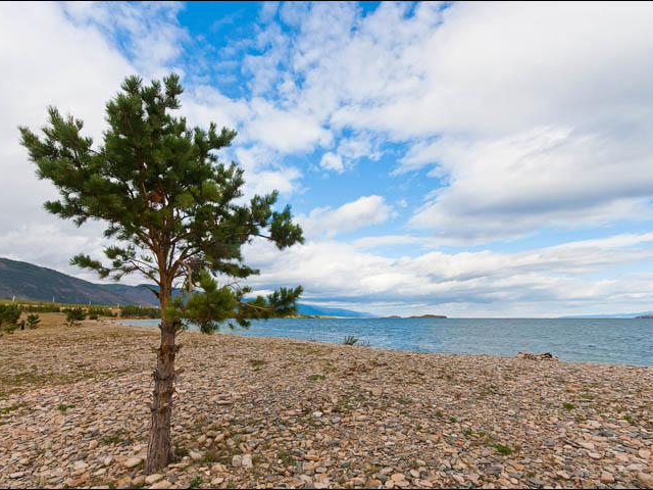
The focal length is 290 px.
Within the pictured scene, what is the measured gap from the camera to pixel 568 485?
5559mm

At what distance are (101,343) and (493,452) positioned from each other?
94.3ft

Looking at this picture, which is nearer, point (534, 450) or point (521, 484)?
point (521, 484)

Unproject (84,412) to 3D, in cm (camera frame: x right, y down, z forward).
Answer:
(-795, 551, 975)

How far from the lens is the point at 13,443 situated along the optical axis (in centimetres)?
786

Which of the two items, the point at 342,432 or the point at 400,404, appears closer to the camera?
the point at 342,432

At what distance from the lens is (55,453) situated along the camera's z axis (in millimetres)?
7213

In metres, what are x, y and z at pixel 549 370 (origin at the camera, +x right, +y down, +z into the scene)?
(10.65, 5.98, 13.97)

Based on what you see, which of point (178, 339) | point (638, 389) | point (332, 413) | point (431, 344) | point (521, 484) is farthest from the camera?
point (431, 344)

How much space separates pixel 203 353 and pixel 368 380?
41.7 ft

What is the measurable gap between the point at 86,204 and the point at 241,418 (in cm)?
701

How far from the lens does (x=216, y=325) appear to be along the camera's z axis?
17.3 feet

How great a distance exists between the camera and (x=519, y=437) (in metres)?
7.48

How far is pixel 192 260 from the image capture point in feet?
24.2

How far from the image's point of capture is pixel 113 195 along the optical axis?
578 cm

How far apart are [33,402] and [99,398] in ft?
7.27

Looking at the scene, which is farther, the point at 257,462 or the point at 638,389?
the point at 638,389

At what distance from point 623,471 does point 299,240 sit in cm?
841

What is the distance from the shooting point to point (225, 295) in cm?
455

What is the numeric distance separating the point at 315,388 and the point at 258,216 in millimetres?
7493

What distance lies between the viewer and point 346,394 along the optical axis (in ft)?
34.7

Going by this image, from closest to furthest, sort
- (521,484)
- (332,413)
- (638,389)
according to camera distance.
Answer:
(521,484) < (332,413) < (638,389)

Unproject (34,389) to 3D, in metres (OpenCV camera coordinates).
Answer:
(-12.10, 5.98, 12.32)
